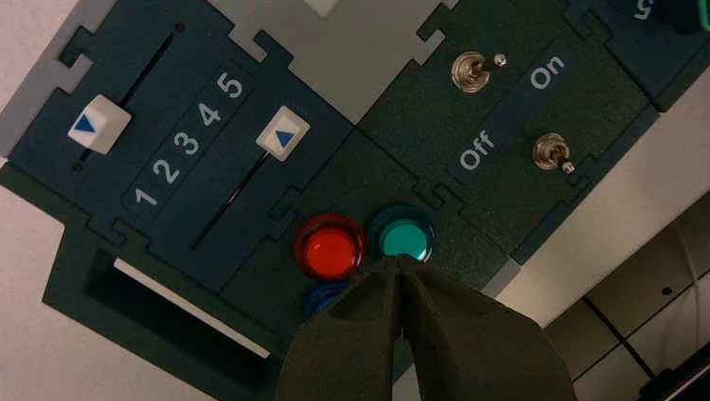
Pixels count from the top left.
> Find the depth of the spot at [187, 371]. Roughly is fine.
Approx. 20 cm.
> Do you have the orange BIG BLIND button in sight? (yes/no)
No.
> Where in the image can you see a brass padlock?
Not in frame.
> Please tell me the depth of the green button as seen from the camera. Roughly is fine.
Approx. 18 cm.
